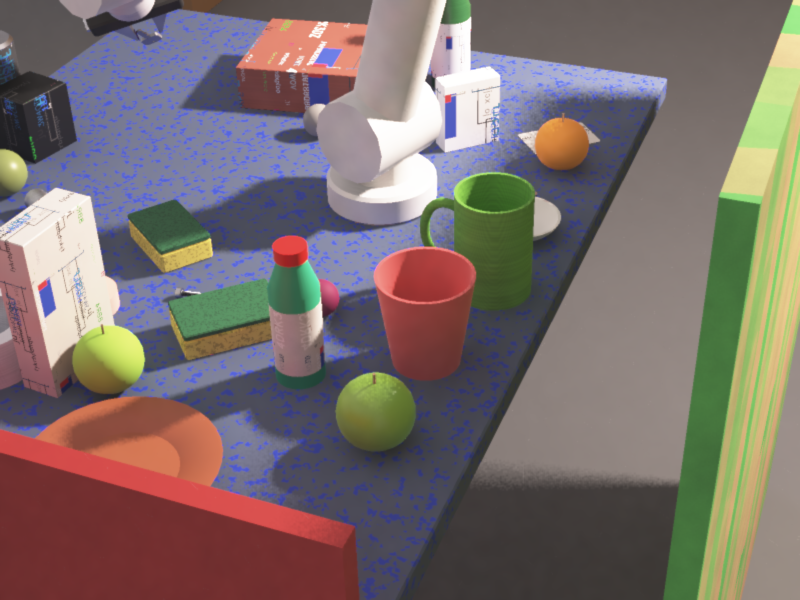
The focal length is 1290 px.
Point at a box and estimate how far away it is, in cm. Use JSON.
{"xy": [35, 116], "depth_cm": 151.7}
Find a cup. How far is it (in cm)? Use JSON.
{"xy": [425, 325], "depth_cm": 113.8}
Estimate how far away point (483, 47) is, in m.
3.395
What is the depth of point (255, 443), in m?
1.122
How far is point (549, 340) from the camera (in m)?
2.347
